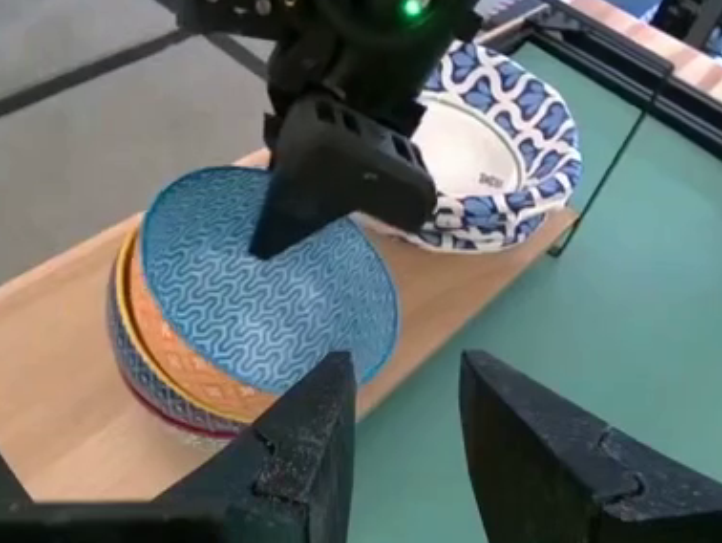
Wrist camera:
Operator: from the fingertips, is the bowls at column 254, row 295 under 40 cm away
Yes or no?
Robot: yes
